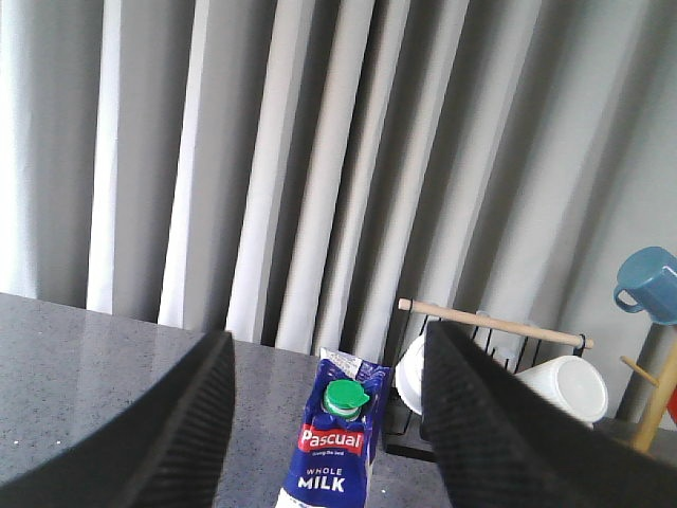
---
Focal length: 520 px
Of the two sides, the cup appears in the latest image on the right.
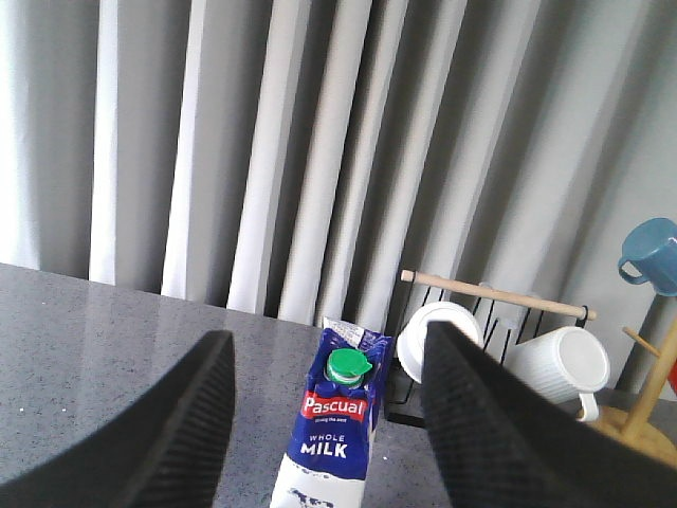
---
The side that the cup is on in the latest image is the right.
